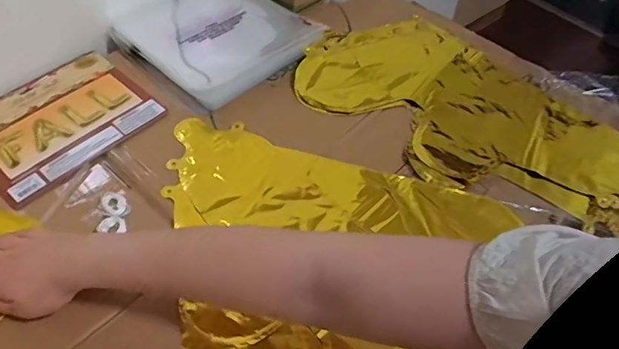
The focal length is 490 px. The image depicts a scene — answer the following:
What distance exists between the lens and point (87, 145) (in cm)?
57.2

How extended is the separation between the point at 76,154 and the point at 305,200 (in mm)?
265

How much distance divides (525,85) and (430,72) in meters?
0.147

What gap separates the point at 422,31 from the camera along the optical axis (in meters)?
0.771

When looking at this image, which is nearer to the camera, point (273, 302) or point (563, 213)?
point (273, 302)

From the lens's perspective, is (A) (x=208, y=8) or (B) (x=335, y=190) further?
(A) (x=208, y=8)

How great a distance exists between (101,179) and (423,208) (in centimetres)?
35.6

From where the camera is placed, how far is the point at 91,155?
56.3 cm

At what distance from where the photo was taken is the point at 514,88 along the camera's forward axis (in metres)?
0.714

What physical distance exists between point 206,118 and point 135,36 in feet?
0.716

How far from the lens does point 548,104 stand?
2.308 ft

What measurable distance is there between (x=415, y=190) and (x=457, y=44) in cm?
31.3

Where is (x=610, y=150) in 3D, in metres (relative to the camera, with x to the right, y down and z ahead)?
(0.407, -0.033, 0.657)

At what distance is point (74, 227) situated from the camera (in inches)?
19.62

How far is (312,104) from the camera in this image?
639 millimetres

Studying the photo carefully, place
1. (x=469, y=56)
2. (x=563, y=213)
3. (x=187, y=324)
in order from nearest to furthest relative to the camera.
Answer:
(x=187, y=324) < (x=563, y=213) < (x=469, y=56)

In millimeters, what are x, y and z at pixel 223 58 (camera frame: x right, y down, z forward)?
(-139, -187, 795)

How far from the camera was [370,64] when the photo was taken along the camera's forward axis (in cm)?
70.7

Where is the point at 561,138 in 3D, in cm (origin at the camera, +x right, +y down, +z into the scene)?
(33.6, -4.8, 64.7)

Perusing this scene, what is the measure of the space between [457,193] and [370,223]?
11.5 centimetres

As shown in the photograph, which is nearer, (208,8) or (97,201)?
(97,201)

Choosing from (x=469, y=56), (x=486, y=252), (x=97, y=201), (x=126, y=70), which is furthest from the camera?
(x=469, y=56)

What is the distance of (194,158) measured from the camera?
57.1 centimetres
